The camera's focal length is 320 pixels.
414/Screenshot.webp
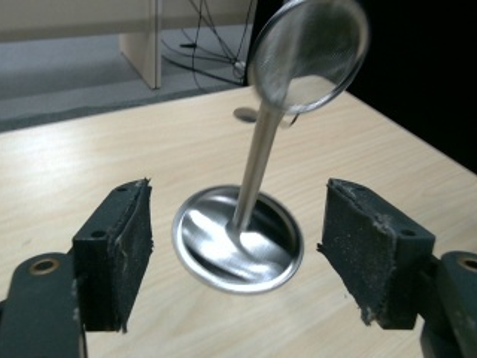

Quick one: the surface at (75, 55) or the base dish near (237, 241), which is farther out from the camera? Out of the base dish near (237, 241) and the surface at (75, 55), the one further from the camera is the surface at (75, 55).
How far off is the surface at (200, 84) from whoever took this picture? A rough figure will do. The z-distance from the camera to the surface at (200, 84) is 1937 millimetres.
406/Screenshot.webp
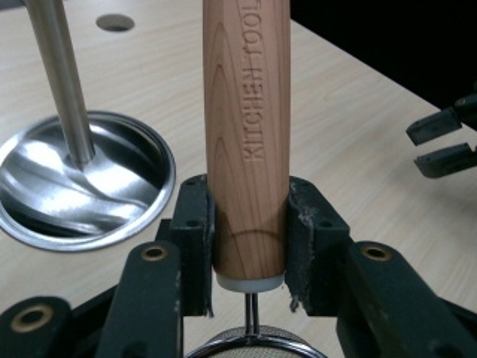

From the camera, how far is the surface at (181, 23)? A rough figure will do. As far as I can tell, the surface at (181, 23) is 460 millimetres from the camera.
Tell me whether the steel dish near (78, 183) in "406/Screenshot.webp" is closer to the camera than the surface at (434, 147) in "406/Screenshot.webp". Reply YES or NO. YES
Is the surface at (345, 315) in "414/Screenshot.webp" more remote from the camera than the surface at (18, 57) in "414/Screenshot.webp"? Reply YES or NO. NO
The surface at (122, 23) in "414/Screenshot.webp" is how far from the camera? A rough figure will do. As far as I can tell, the surface at (122, 23) in "414/Screenshot.webp" is 1475 millimetres from the camera.
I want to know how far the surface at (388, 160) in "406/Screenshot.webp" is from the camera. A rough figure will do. From the lens, the surface at (388, 160) in "406/Screenshot.webp" is about 368 millimetres away.
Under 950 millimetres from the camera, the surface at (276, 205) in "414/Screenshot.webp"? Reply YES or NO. YES
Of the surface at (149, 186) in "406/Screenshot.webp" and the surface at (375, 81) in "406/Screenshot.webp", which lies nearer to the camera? From the camera's viewpoint, the closer of the surface at (149, 186) in "406/Screenshot.webp" and the surface at (375, 81) in "406/Screenshot.webp" is the surface at (149, 186) in "406/Screenshot.webp".
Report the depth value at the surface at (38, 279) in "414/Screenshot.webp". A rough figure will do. Looking through the camera, the surface at (38, 279) in "414/Screenshot.webp" is about 58 millimetres away.
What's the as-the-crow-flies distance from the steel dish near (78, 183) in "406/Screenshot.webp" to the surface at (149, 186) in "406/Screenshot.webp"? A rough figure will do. The Euclidean distance from the steel dish near (78, 183) in "406/Screenshot.webp" to the surface at (149, 186) in "406/Screenshot.webp" measures 56 millimetres.
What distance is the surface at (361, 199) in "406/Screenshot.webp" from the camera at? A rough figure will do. The range from the camera to the surface at (361, 199) in "406/Screenshot.webp" is 321 millimetres.
